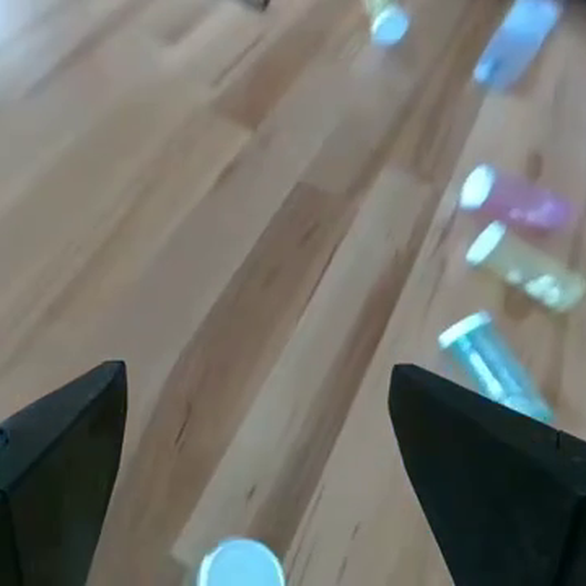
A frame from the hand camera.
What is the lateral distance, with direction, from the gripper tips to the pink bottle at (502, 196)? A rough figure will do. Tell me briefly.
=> Something like 0.17 m right.
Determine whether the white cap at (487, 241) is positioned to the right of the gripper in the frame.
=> Yes.
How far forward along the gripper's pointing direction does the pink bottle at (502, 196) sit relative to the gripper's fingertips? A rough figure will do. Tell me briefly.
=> 0.24 m along the approach axis.
